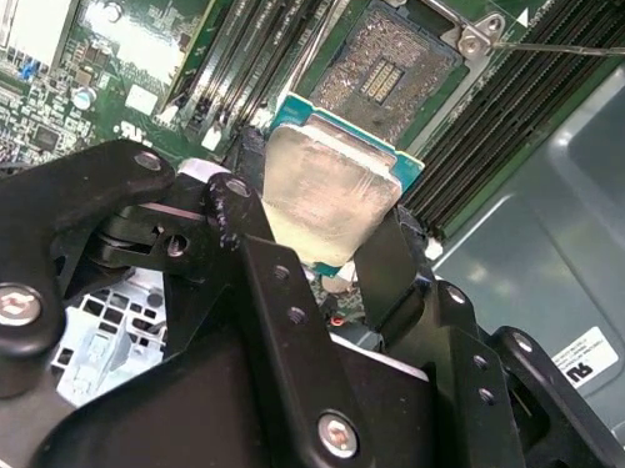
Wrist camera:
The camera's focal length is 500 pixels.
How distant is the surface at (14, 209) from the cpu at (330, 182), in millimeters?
roughly 88 millimeters
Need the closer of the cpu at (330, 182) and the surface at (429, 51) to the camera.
The cpu at (330, 182) is closest.
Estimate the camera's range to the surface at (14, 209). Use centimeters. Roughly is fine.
I'd estimate 7 centimeters.
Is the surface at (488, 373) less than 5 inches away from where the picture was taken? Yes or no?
Yes.
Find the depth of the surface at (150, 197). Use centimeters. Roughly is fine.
It's about 10 centimeters away.
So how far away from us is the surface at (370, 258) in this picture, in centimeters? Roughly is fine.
Somewhere near 15 centimeters.
